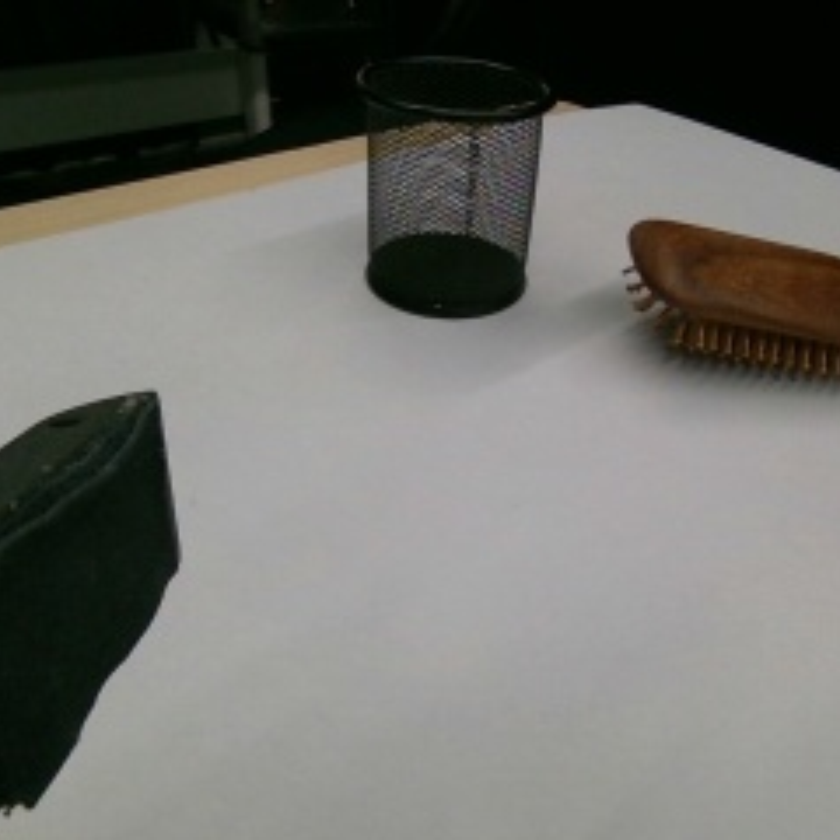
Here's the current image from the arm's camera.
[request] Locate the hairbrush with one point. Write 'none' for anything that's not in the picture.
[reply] column 775, row 295
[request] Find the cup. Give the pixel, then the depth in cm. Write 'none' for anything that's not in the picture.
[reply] column 453, row 183, 32.8cm
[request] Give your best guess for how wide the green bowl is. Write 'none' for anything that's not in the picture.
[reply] none
